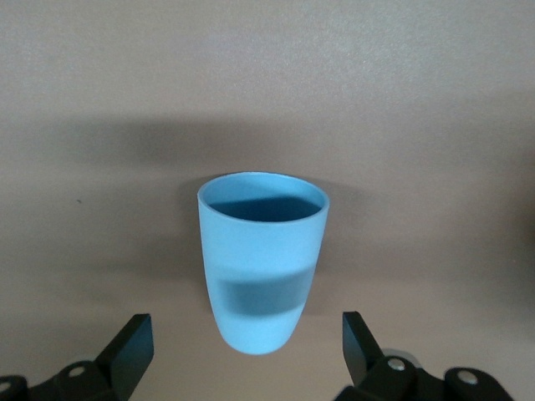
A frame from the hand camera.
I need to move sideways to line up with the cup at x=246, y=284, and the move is 0.3 cm left.
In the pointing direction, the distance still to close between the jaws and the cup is 2.8 cm.
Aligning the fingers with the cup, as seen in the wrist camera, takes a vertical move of 0.8 cm up.
